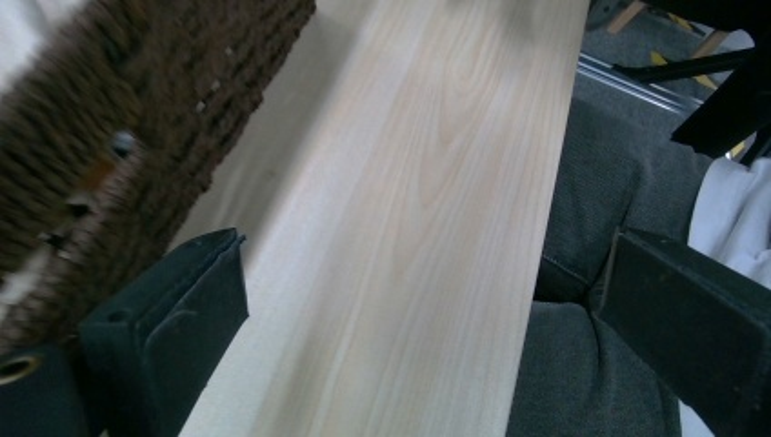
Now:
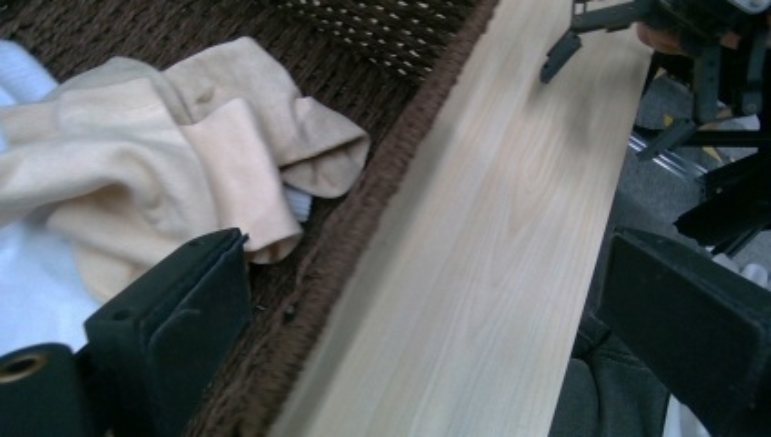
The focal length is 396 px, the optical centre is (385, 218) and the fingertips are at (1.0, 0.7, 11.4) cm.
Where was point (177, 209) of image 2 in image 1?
out of view
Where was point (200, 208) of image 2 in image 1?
out of view
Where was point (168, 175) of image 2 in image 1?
out of view
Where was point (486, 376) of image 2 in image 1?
[423, 320]
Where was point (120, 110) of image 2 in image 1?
out of view
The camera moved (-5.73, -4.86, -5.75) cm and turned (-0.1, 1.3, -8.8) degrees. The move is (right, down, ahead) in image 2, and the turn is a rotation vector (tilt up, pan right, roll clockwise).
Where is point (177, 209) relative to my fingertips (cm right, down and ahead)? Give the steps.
Match in image 1: out of view, so can't triangulate
Depth by eye ~ 19.1 cm
Right of the camera = (x - centre x) * depth / focal length = (177 - 385) * 19.1 / 396 = -10.0 cm
Down from the camera = (y - centre y) * depth / focal length = (209 - 218) * 19.1 / 396 = -0.4 cm
Offset = (right, down, depth) - fingertips = (-10.0, -0.4, 19.1) - (1.0, 0.7, 11.4) = (-11.0, -1.1, 7.7) cm
Between the fingers? no
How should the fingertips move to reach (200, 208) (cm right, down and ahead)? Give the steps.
Match in image 1: out of view, so can't triangulate
Depth by eye ~ 18.7 cm
Right of the camera = (x - centre x) * depth / focal length = (200 - 385) * 18.7 / 396 = -8.7 cm
Down from the camera = (y - centre y) * depth / focal length = (208 - 218) * 18.7 / 396 = -0.5 cm
Offset = (right, down, depth) - fingertips = (-8.7, -0.5, 18.7) - (1.0, 0.7, 11.4) = (-9.7, -1.2, 7.3) cm
Between the fingers? no
